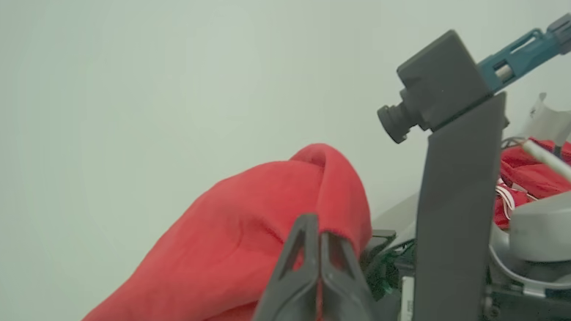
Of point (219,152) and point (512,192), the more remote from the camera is point (219,152).
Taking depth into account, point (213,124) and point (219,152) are two inches apart.
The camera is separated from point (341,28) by thirty-one inches.
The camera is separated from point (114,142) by twenty-two inches.
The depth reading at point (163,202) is twenty-four inches.
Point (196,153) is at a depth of twenty-five inches.
